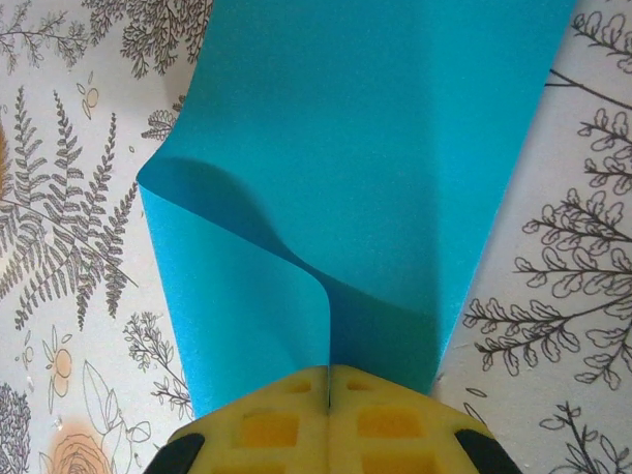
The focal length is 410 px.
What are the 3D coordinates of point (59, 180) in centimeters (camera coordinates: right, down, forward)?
(-10.2, -2.2, 16.1)

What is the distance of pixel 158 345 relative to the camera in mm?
127

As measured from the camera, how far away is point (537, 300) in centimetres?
7.6

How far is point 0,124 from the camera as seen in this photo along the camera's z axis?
189mm

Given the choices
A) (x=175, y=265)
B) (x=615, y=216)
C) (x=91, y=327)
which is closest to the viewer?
(x=615, y=216)

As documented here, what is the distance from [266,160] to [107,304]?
0.080 m

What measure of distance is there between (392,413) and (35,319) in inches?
6.18

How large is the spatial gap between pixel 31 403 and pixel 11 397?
0.050ft

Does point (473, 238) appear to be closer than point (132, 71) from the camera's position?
Yes

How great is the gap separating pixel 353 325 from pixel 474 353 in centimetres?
2.7

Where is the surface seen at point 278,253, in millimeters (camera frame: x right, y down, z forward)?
(-10, 4, 105)

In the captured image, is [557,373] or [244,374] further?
[244,374]

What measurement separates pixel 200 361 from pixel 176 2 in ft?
0.377

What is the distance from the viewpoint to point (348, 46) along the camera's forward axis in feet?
0.323

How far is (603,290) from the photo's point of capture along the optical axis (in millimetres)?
71

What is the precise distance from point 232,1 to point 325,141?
0.185ft

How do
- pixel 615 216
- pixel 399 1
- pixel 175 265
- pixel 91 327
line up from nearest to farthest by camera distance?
pixel 615 216 < pixel 399 1 < pixel 175 265 < pixel 91 327

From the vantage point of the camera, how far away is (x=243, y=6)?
0.116 meters

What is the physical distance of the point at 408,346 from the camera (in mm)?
87

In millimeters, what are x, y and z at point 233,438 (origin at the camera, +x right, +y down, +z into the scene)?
(-13, 32, 64)

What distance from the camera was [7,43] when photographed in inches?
7.46

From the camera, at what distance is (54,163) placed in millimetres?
164
